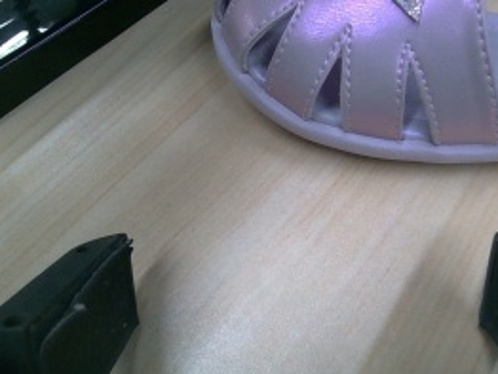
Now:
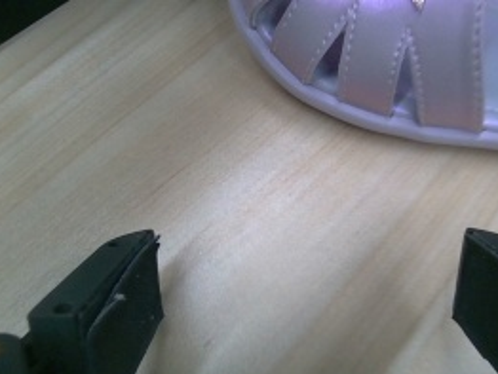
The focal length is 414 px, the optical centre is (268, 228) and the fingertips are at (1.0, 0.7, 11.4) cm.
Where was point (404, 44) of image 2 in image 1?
[406, 60]
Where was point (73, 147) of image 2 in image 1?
[67, 217]
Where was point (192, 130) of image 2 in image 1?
[193, 184]
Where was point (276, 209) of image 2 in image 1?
[294, 255]
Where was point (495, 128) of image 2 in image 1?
out of view
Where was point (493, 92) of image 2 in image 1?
out of view
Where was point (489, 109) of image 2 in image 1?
out of view
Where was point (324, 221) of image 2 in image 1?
[348, 261]
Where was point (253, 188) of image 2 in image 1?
[266, 236]
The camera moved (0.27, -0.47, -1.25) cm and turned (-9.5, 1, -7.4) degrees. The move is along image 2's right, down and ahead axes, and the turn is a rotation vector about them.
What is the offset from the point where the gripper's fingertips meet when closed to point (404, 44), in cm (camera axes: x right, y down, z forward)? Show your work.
Same point in image 1: (406, 60)
Lens distortion: small
Corrected for the turn = (406, 60) rotated by (9.5, -1, 7.4) degrees = (436, -4)
Parallax in y = -4 - 44 = -48 px
Pixels from centre = -4 - 228 = -232 px
Depth = (focal length * move down - pixels from centre * move ahead) / parallax = (414 * (-0.47) - (-232) * (-1.25)) / (-48) = (-194.58 - 290) / (-48) = -484.58 / (-48) = 10.1 cm
Right of the camera = (x - centre x) * depth / focal length = (404 - 268) * 10.1 / 414 = 3.3 cm
Down from the camera = (y - centre y) * depth / focal length = (44 - 228) * 10.1 / 414 = -4.5 cm
Offset = (right, down, depth) - fingertips = (3.3, -4.5, 10.1) - (1.0, 0.7, 11.4) = (2.3, -5.2, -1.3) cm
Between the fingers? no
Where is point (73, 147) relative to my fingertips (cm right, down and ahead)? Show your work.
Same point in image 1: (67, 217)
Lens distortion: small
Corrected for the turn = (67, 217) rotated by (9.5, -1, 7.4) degrees = (61, 120)
Parallax in y = 120 - 147 = -27 px
Pixels from centre = 120 - 228 = -108 px
Depth = (focal length * move down - pixels from centre * move ahead) / parallax = (414 * (-0.47) - (-108) * (-1.25)) / (-27) = (-194.58 - 135) / (-27) = -329.58 / (-27) = 12.2 cm
Right of the camera = (x - centre x) * depth / focal length = (73 - 268) * 12.2 / 414 = -5.7 cm
Down from the camera = (y - centre y) * depth / focal length = (147 - 228) * 12.2 / 414 = -2.4 cm
Offset = (right, down, depth) - fingertips = (-5.7, -2.4, 12.2) - (1.0, 0.7, 11.4) = (-6.7, -3.1, 0.8) cm
Between the fingers? no
